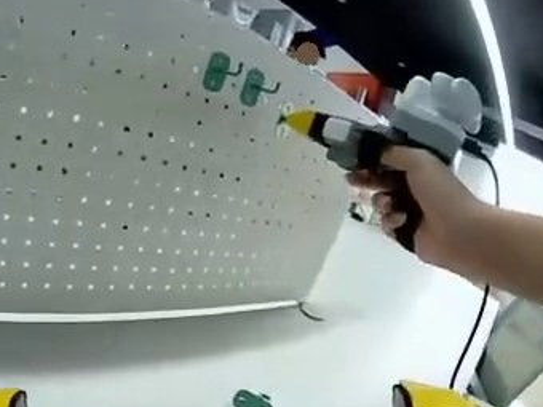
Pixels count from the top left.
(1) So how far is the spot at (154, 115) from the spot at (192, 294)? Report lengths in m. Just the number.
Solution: 0.248
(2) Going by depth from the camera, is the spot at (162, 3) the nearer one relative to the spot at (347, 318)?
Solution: Yes.
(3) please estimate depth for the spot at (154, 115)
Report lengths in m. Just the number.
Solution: 0.315
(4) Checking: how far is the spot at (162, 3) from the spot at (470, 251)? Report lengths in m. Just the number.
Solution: 0.342
